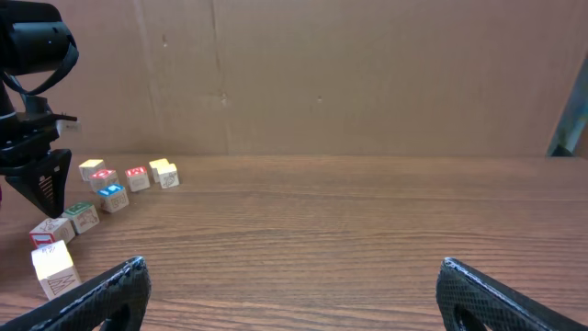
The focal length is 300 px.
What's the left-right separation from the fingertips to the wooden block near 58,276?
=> left 24.1 centimetres
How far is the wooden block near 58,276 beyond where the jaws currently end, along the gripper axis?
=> ~15.5 centimetres
